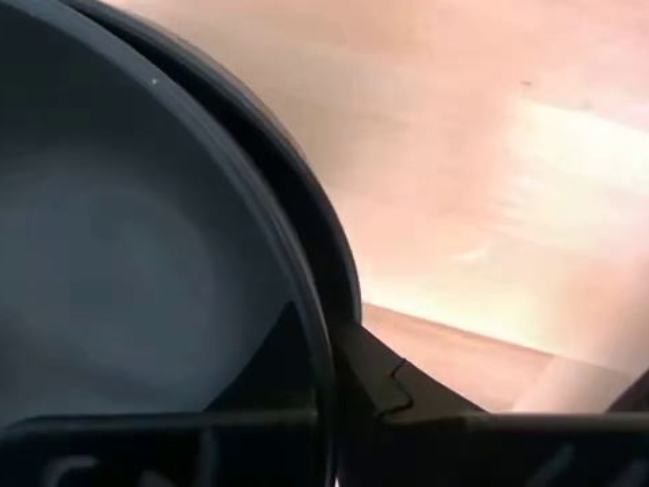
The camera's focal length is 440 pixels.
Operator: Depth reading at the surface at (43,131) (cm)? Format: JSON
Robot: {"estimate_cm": 10.2}
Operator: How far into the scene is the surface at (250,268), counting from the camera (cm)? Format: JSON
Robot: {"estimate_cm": 11.0}
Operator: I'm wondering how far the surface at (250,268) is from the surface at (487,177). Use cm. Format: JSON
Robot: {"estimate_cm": 8.8}
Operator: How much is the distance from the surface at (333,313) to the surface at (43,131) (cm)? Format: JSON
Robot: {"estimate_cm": 8.4}
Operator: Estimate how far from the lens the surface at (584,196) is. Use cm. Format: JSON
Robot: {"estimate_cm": 15.3}
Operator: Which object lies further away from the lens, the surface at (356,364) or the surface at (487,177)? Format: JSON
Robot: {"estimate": "surface at (487,177)"}
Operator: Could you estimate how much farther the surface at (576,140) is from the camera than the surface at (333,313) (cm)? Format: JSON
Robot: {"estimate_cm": 4.2}
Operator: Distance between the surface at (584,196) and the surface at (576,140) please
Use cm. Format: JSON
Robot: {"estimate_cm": 2.1}
